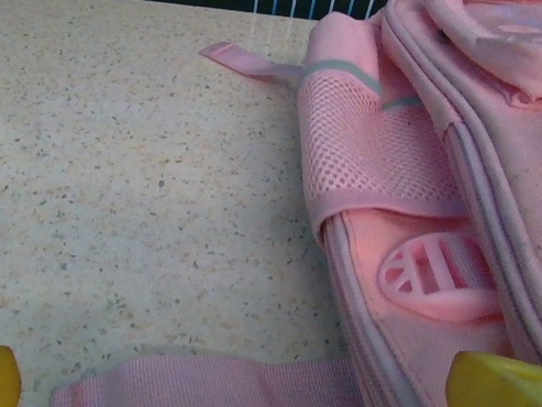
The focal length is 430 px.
- Please give the three-axis offset from the jaws to the loose pink strap at pixel (203, 394). Use cm.
- About 1.0 cm to the left, 6.0 cm down and 4.5 cm forward.
